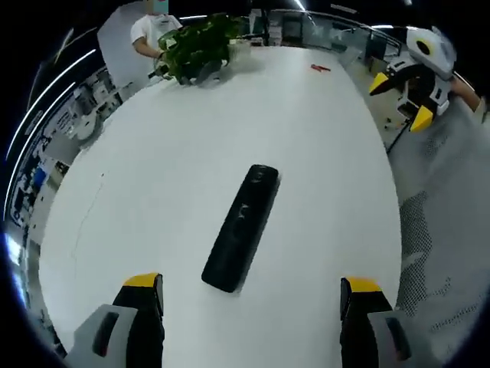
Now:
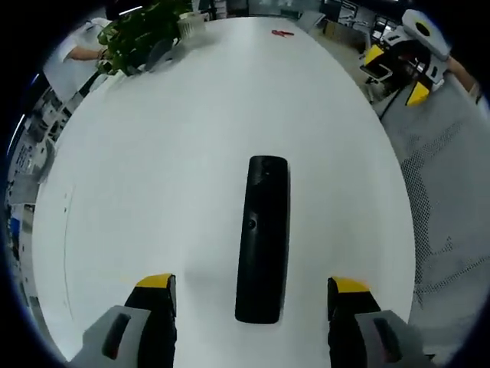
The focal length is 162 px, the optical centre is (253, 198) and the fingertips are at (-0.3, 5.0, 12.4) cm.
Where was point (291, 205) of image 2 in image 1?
[271, 209]
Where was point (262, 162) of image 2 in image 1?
[257, 170]
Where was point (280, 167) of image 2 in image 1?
[271, 176]
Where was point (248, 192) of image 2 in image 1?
[238, 195]
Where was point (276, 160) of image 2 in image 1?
[269, 170]
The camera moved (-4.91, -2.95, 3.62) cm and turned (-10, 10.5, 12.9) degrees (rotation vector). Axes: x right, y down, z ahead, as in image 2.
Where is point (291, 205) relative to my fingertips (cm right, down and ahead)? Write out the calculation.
Same point in image 1: (271, 209)
Lens distortion: small
With the camera's turn undone = (271, 209) rotated by (10, -10.5, -12.9) degrees = (240, 180)
Shift in x = 240 - 291 = -51 px
Pixels from centre = 240 - 253 = -13 px
Depth = (focal length * move right - pixels from centre * move ahead) / shift = (162 * (-4.91) - (-13) * 3.62) / (-51) = (-795.42 - (-47.06)) / (-51) = -748.36 / (-51) = 14.7 cm
Right of the camera = (x - centre x) * depth / focal length = (291 - 253) * 14.7 / 162 = 3.4 cm
Down from the camera = (y - centre y) * depth / focal length = (205 - 198) * 14.7 / 162 = 0.6 cm
Offset = (right, down, depth) - fingertips = (3.4, 0.6, 14.7) - (-0.3, 5.0, 12.4) = (3.7, -4.4, 2.3) cm
Between the fingers? no
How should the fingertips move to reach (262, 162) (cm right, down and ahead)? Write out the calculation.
Same point in image 1: (257, 170)
Lens distortion: small
With the camera's turn undone = (257, 170) rotated by (10, -10.5, -12.9) degrees = (217, 142)
Shift in x = 217 - 262 = -45 px
Pixels from centre = 217 - 253 = -36 px
Depth = (focal length * move right - pixels from centre * move ahead) / shift = (162 * (-4.91) - (-36) * 3.62) / (-45) = (-795.42 - (-130.32)) / (-45) = -665.1 / (-45) = 14.8 cm
Right of the camera = (x - centre x) * depth / focal length = (262 - 253) * 14.8 / 162 = 0.8 cm
Down from the camera = (y - centre y) * depth / focal length = (162 - 198) * 14.8 / 162 = -3.3 cm
Offset = (right, down, depth) - fingertips = (0.8, -3.3, 14.8) - (-0.3, 5.0, 12.4) = (1.1, -8.3, 2.4) cm
Between the fingers? no
